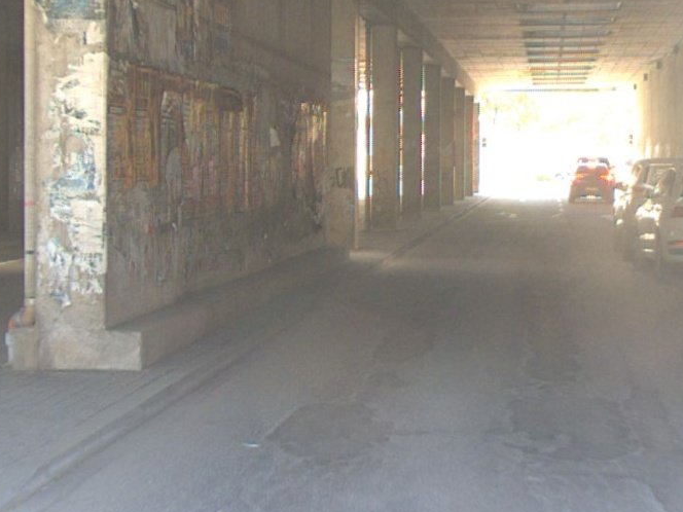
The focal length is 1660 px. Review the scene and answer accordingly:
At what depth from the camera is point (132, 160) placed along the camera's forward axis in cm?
1233

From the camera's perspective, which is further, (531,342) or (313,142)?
(313,142)

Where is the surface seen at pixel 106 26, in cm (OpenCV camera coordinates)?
(-164, -154, 1174)

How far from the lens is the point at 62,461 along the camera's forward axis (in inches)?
340

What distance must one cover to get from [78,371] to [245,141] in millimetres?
5612

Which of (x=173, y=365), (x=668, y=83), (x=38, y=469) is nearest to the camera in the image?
(x=38, y=469)

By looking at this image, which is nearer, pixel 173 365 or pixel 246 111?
pixel 173 365

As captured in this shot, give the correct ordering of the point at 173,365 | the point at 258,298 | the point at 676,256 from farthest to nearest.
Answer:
the point at 676,256 → the point at 258,298 → the point at 173,365

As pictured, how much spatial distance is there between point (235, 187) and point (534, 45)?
34.5 m

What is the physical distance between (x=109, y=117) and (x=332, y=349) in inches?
135

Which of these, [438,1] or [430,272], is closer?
[430,272]

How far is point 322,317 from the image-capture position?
17.2 m

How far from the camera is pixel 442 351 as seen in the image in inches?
562

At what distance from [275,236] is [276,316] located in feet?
9.82

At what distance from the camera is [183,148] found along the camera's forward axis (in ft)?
46.7

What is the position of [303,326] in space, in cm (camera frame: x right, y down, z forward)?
(-35, 65, 1616)

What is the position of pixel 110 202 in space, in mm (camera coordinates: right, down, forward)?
(-1617, -362, 11803)

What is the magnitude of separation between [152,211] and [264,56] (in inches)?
215

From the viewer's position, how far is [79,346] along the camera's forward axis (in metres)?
11.9

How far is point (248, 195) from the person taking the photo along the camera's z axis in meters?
17.3

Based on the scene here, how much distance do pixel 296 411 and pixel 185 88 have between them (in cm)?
410

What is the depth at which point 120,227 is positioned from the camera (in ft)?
39.8

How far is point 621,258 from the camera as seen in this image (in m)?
27.9
